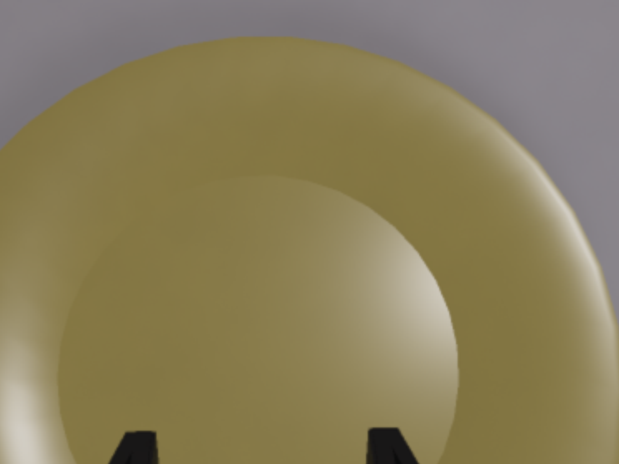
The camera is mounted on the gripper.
Euclidean distance pixel 15,145 to the plate @ 260,333 = 10.3 centimeters
Euclidean distance pixel 321,215 to pixel 283,281 = 2.6 centimeters
depth at the plate @ 260,333 = 29.1 centimeters
range to pixel 321,215 = 30.3 centimeters
Euclidean pixel 534,436–pixel 553,112 = 11.2 centimeters
